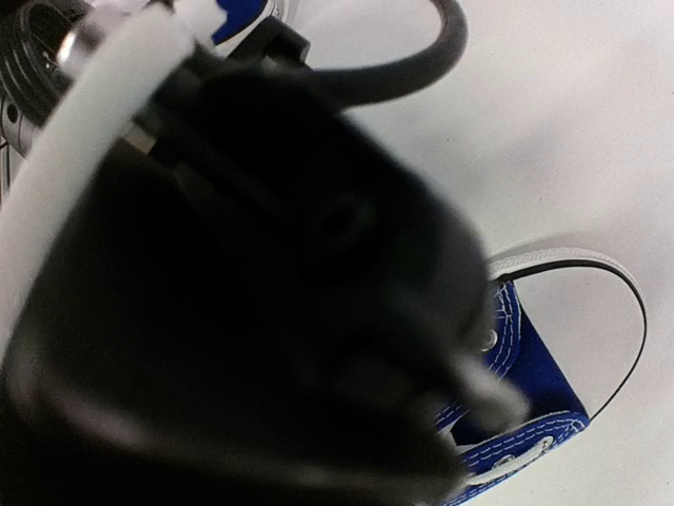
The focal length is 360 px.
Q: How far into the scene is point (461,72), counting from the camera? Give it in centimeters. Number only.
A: 18.4
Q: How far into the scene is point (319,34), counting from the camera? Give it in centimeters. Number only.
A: 21.5
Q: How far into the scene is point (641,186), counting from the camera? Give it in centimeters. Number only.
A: 14.5
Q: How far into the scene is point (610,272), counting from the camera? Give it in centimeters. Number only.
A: 11.6
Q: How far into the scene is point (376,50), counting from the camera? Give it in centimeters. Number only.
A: 20.1
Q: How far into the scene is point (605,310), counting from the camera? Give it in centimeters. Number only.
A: 11.2
